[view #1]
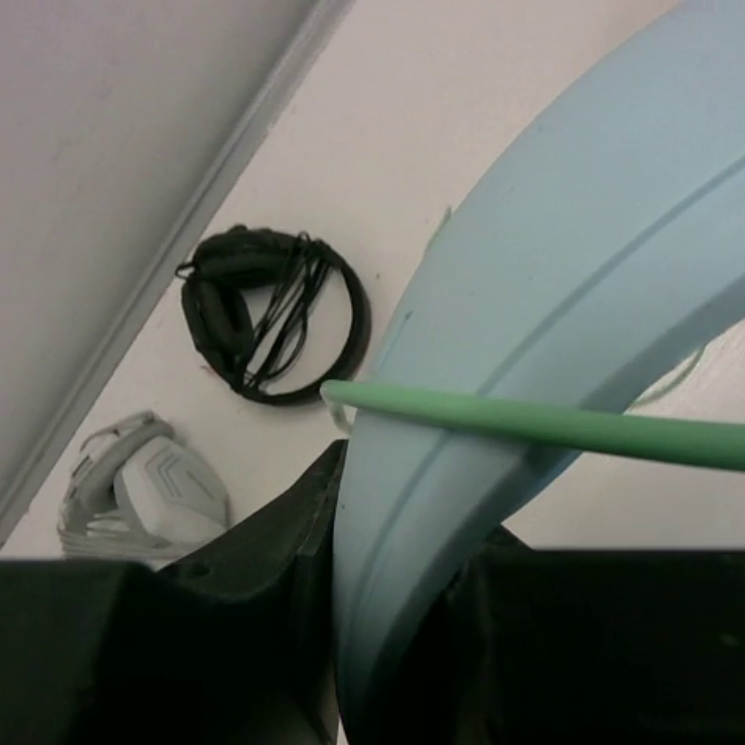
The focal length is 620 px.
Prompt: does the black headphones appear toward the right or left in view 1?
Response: left

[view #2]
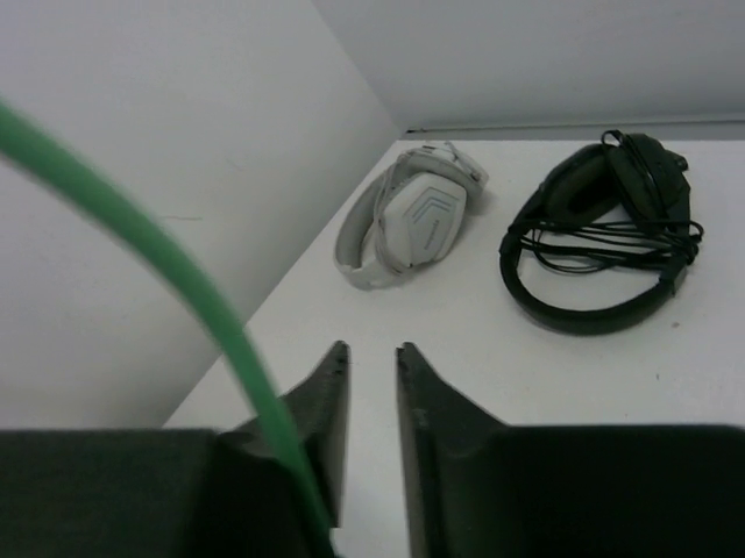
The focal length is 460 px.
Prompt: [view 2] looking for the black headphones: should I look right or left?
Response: right

